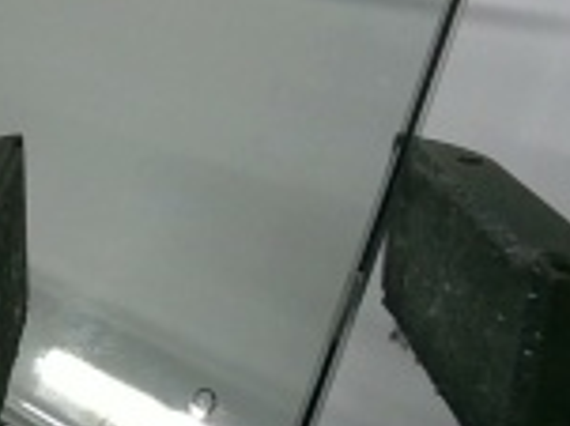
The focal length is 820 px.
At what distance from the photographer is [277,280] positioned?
0.154m

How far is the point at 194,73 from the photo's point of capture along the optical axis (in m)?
0.176

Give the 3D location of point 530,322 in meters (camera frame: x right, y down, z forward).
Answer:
(0.020, 0.009, 0.074)

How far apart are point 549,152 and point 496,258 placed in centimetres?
7.3

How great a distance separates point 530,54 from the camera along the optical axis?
153mm

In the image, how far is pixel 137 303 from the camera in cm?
16.2

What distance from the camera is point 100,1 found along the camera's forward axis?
193mm

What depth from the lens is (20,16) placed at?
0.658 feet

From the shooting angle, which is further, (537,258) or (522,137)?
(522,137)

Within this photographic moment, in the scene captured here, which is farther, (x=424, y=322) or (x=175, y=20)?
(x=175, y=20)

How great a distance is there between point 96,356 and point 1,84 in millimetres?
77

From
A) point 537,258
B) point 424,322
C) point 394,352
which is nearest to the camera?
point 537,258

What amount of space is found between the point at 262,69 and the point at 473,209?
0.308 feet

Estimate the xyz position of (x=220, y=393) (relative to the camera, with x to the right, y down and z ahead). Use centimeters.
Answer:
(-1.2, 3.2, 15.1)

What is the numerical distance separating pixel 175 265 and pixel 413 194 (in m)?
0.076

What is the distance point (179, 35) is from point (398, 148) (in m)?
0.058

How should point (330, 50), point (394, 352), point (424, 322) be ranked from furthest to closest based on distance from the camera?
1. point (330, 50)
2. point (394, 352)
3. point (424, 322)

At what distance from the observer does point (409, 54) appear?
0.160 metres

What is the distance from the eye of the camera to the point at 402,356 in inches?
5.63

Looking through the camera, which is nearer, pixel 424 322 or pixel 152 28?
pixel 424 322

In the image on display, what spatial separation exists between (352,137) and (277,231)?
2.3cm

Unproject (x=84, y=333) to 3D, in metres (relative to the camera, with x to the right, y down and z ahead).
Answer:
(-0.041, 0.024, 0.164)

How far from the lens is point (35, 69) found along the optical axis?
0.632 feet
